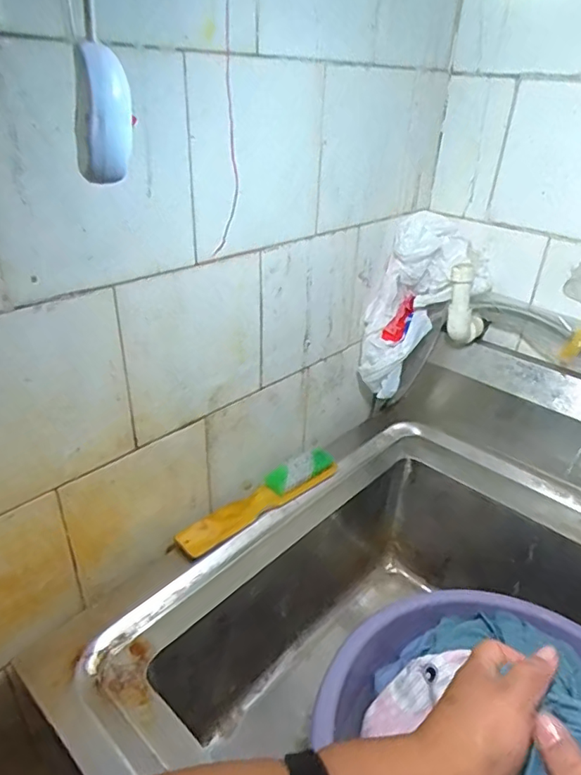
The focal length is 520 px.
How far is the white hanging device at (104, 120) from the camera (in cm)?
22.5
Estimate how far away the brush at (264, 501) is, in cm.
56.0
